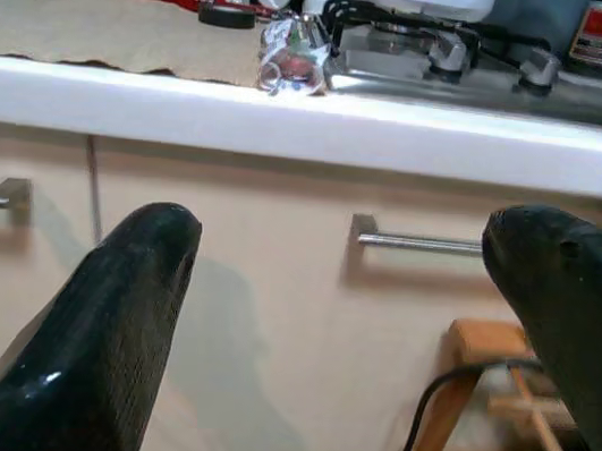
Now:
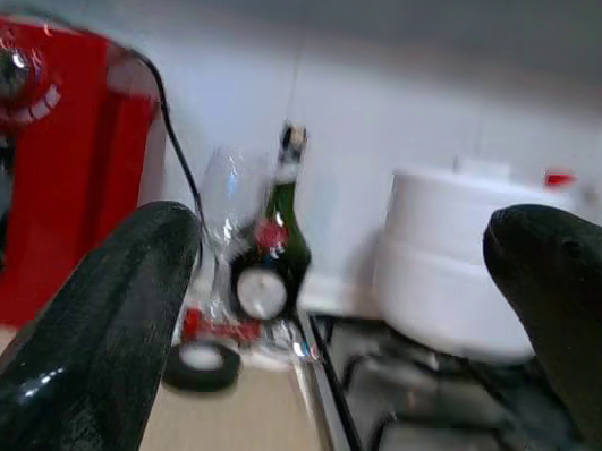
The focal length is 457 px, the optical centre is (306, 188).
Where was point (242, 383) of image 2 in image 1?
[258, 25]
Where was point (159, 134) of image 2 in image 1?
out of view
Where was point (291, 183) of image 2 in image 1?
out of view
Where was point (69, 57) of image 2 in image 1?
out of view
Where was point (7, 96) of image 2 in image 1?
out of view
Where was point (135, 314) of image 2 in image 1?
on the gripper
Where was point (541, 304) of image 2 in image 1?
on the gripper
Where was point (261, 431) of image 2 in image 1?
hidden
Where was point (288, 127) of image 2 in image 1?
out of view
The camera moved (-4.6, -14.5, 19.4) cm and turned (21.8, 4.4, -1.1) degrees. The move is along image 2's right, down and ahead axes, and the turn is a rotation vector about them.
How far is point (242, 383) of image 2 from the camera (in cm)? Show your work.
Match in image 1: (258, 25)
Lens distortion: small
With the camera's turn undone = (258, 25) rotated by (-21.8, -4.4, 1.1) degrees = (227, 204)
Disparity in y = 204 − 383 = -179 px
Pixels from centre = 204 − 188 = 16 px
Depth = (focal length × move down − pixels from centre × move ahead) ÷ disparity = (457 × (-14.5) − 16 × 19.4) ÷ (-179) = (-6626.5 − 310.4) ÷ (-179) = -6936.9 ÷ (-179) = 38.8 cm
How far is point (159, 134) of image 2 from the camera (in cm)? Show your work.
Match in image 1: out of view, so can't triangulate
Depth by eye ≈ 49.5 cm
